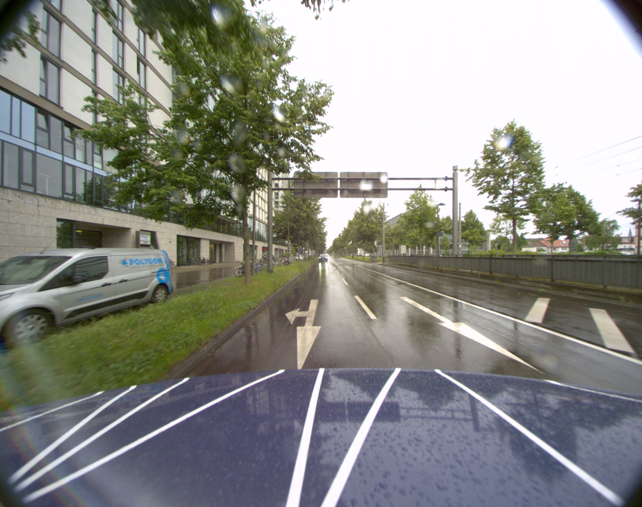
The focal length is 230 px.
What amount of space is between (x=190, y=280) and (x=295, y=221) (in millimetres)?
18412

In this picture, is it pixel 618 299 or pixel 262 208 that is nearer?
pixel 618 299

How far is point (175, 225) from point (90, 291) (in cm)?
2285

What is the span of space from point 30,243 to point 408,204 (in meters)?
25.0

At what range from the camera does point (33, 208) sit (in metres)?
12.6

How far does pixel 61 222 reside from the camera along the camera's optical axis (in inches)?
557

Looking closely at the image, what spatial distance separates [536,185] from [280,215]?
23.8 metres

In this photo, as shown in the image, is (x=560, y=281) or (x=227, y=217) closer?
(x=560, y=281)

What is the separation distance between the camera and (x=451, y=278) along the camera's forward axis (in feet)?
42.3

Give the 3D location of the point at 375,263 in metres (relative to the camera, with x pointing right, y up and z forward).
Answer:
(7.98, -1.08, 33.69)

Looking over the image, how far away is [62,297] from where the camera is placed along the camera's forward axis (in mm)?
4477

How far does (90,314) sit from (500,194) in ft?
51.5

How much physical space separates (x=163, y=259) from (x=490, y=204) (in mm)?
14614

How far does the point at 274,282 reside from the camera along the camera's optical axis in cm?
1041

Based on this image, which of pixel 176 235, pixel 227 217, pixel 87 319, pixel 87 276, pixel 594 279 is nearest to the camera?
pixel 87 319

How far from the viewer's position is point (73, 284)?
558 centimetres

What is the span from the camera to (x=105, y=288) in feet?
17.4

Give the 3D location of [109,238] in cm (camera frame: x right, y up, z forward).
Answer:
(-1798, 144, 1901)

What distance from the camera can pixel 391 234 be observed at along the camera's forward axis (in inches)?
2753

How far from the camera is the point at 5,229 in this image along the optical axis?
1155cm

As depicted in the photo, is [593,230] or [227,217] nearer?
[227,217]

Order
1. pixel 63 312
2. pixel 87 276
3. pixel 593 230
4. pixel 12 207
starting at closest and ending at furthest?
pixel 63 312
pixel 87 276
pixel 12 207
pixel 593 230

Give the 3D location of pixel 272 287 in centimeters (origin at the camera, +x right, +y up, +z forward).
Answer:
(-216, -133, 967)
